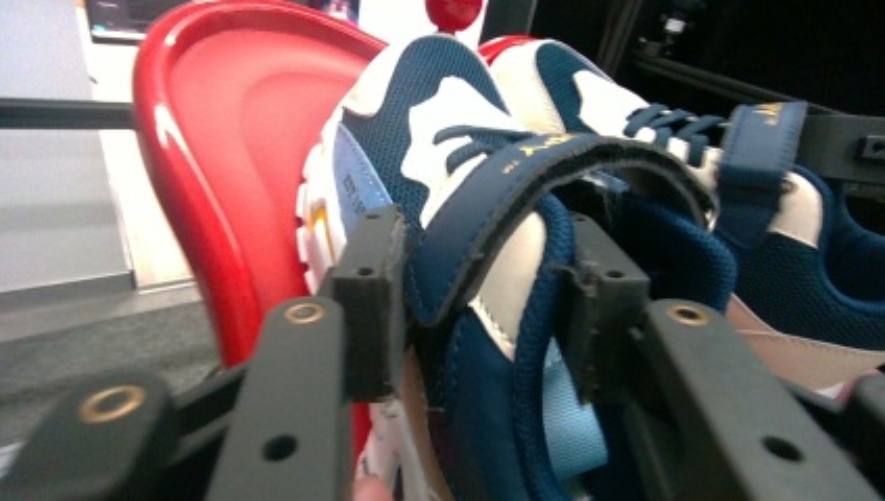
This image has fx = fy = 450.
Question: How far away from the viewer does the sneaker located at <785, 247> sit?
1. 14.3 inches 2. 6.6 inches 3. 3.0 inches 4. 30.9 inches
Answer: 2.

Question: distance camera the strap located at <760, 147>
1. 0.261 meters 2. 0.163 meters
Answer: 2.

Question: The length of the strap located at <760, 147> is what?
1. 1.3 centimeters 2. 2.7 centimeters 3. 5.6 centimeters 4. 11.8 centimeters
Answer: 3.

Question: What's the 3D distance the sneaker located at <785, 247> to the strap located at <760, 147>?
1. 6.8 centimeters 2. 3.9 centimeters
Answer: 2.

